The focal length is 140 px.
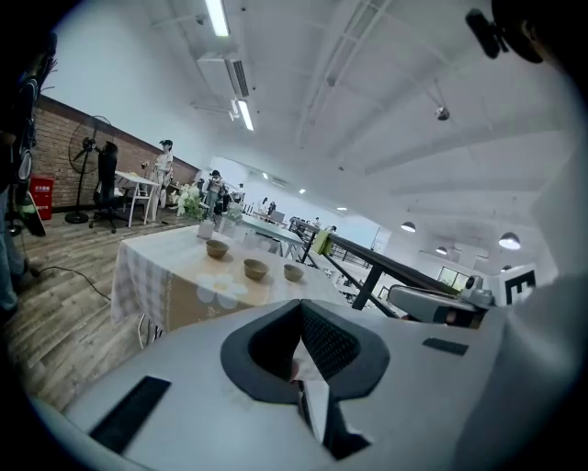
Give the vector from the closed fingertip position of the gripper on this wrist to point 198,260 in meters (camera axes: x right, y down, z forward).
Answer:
(-0.389, 0.054, 0.359)

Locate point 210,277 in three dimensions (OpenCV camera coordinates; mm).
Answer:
(-288, 148, 409)

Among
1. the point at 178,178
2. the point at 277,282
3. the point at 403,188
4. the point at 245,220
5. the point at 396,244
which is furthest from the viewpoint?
the point at 396,244

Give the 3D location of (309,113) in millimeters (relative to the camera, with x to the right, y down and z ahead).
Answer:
(275, -2617, 2458)

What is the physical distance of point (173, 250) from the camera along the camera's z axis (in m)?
0.436

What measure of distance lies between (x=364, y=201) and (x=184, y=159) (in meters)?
5.524

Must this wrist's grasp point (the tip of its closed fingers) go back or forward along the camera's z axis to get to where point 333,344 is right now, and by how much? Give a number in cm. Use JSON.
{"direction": "back", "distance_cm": 4.4}

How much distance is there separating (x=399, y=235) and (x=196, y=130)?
23.989ft

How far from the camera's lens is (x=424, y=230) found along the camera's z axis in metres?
4.353

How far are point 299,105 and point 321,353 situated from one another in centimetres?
372.8

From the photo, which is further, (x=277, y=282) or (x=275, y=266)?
(x=275, y=266)

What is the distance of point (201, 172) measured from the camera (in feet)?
12.390

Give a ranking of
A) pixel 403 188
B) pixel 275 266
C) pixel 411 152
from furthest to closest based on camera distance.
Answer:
pixel 403 188 → pixel 411 152 → pixel 275 266

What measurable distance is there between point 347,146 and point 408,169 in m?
1.822

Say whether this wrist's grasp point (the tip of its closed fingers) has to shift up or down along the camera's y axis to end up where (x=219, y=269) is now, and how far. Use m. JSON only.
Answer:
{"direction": "down", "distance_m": 0.087}

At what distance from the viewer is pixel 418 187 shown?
3.311 m

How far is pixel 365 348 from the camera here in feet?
0.156

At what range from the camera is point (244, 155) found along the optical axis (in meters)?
3.991

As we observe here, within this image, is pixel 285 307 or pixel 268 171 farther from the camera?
pixel 268 171

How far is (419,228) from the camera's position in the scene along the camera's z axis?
14.374 feet

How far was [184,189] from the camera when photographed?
0.562 m

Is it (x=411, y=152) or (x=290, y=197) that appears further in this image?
(x=290, y=197)

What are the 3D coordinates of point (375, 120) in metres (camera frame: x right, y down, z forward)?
(1.635, -2.356, 2.160)

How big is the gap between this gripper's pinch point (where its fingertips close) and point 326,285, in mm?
722

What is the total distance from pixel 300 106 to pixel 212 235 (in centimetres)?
332.8

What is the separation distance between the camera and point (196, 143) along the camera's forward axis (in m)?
2.909

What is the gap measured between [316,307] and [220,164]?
567.8 cm
